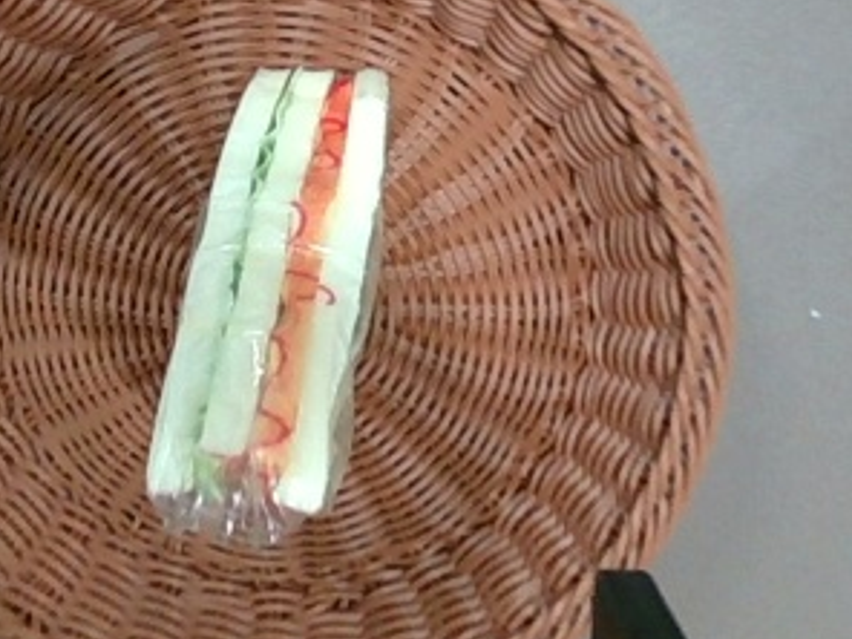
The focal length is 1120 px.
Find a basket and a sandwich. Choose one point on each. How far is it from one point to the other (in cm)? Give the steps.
Basket: pixel (565, 387), depth ≈ 39.9 cm
Sandwich: pixel (274, 306), depth ≈ 31.1 cm
Offset across the image ≈ 10.3 cm
Depth offset = 39.9 - 31.1 = 8.8 cm
Total distance = sqrt(offset across the image^2 + depth offset^2) = sqrt(10.3^2 + 8.8^2) = 13.5 cm
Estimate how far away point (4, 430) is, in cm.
40.6
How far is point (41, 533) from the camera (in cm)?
39.9
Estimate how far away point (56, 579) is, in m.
0.394
